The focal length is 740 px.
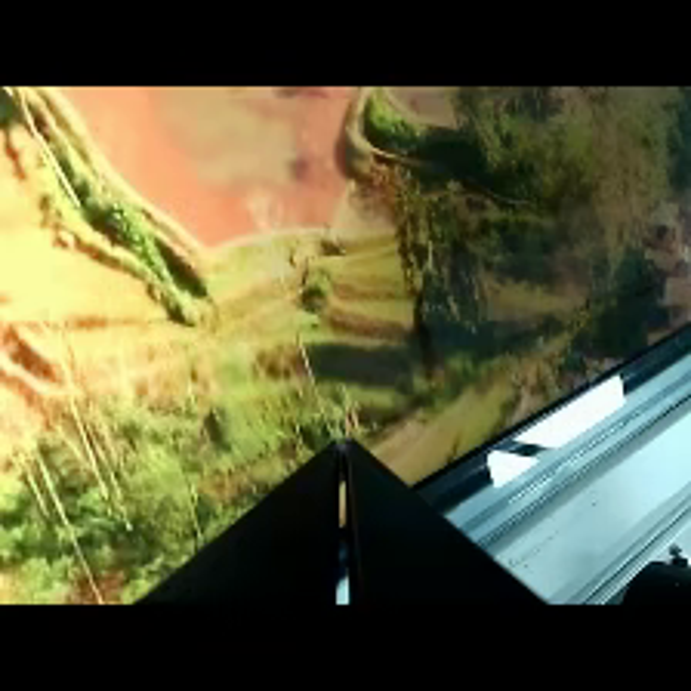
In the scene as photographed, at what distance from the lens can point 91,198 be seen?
0.33 m

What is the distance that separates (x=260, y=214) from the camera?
14.93 inches

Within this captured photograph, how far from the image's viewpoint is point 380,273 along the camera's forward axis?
0.43 metres

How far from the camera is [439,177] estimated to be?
45.2cm

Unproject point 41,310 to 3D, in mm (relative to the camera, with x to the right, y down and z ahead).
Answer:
(-120, -20, 318)

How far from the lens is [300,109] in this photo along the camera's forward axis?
0.39 meters

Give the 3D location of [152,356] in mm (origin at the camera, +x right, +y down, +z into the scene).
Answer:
(-80, -1, 348)

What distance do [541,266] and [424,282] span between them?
11.1 cm

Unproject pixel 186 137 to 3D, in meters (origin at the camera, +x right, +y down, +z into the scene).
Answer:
(-0.065, -0.105, 0.354)

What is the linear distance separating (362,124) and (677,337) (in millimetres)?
359

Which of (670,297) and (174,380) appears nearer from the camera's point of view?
(174,380)

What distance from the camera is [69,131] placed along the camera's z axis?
32.2 centimetres

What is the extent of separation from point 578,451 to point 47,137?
418mm

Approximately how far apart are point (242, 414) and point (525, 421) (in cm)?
22.5

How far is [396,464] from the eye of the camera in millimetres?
442

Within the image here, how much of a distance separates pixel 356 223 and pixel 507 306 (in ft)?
0.45

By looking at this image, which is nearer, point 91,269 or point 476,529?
point 91,269

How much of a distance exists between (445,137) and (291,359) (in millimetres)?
175

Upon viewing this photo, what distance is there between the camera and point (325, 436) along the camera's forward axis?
40.9 cm

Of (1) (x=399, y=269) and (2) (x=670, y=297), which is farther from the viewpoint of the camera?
(2) (x=670, y=297)

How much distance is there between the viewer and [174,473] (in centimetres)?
35.7
